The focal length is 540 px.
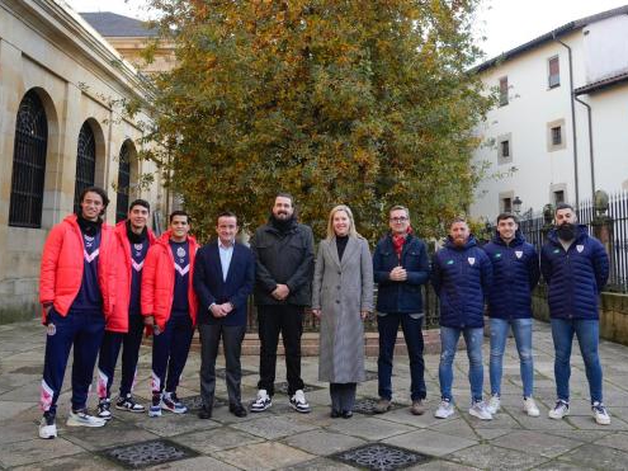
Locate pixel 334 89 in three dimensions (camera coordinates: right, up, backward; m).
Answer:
(0.34, 2.38, -8.74)

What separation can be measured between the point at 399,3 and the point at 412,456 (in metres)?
7.73

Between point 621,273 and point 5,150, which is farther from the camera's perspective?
point 5,150

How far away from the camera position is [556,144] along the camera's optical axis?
2614 centimetres

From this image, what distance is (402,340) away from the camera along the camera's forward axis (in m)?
8.52

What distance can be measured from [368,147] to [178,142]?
149 inches

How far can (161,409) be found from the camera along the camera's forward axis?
17.1 ft

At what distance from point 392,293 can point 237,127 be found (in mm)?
5128

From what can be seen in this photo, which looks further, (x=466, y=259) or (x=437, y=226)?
(x=437, y=226)

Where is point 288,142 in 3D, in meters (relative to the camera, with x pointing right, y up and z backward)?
(-0.43, 1.58, -9.15)

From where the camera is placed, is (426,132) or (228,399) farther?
(426,132)

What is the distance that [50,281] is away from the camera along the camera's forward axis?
14.6ft

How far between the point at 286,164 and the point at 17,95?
6919 millimetres

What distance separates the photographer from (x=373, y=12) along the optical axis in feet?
30.5

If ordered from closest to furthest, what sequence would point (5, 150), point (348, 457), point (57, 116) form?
point (348, 457)
point (5, 150)
point (57, 116)

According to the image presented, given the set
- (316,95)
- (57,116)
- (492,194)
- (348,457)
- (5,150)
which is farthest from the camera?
(492,194)

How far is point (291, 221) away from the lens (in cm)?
543

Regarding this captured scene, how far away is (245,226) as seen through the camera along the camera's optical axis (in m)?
10.5

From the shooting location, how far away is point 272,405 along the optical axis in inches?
213

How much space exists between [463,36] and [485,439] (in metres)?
8.47

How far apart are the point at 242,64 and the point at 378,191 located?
325 centimetres

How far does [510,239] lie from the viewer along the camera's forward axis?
526 cm

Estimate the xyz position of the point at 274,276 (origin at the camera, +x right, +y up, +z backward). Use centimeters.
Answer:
(-39, -40, -533)
